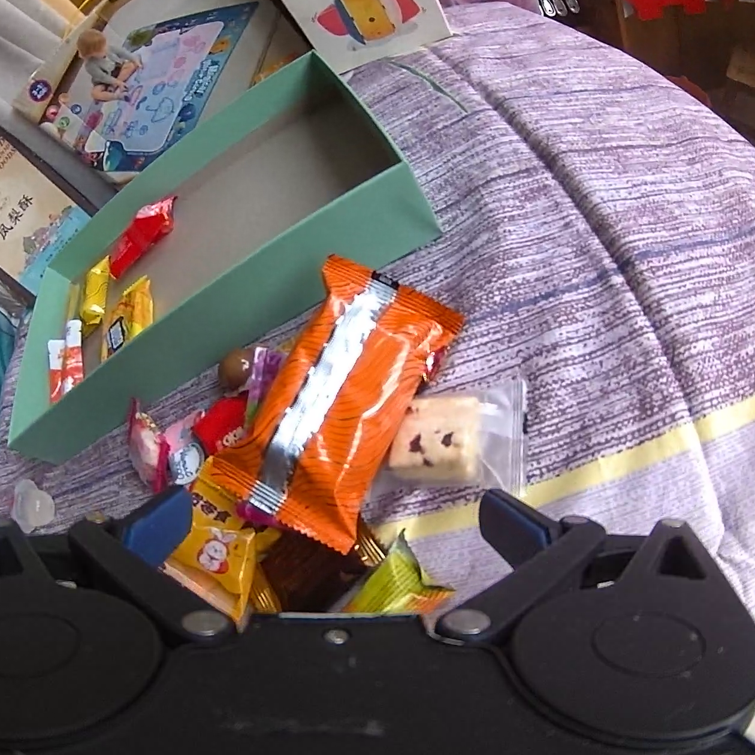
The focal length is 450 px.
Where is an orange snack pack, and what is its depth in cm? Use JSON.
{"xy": [332, 412], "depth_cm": 17.6}
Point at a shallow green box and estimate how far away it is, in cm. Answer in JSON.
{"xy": [288, 180], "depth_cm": 33.4}
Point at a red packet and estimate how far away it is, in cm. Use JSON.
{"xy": [152, 223], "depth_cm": 37.0}
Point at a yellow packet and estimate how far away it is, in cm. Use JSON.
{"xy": [95, 285], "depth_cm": 41.2}
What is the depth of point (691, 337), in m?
0.151
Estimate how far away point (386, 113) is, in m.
0.316
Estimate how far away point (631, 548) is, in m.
0.070
